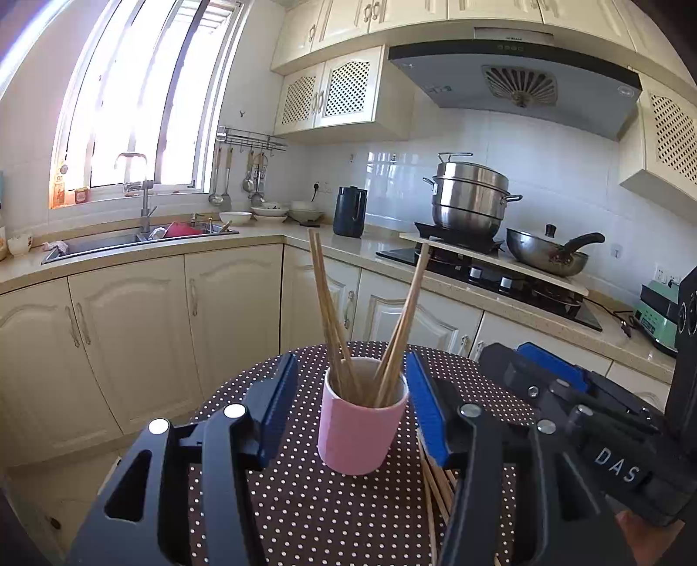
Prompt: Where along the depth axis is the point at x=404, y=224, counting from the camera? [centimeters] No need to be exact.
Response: 140cm

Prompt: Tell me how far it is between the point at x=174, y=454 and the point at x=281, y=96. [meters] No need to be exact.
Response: 1.88m

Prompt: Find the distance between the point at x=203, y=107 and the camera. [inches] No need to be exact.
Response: 44in

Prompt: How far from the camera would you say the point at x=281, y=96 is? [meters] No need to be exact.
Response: 1.35m

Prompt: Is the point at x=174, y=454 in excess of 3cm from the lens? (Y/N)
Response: Y

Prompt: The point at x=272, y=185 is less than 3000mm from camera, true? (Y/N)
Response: Y

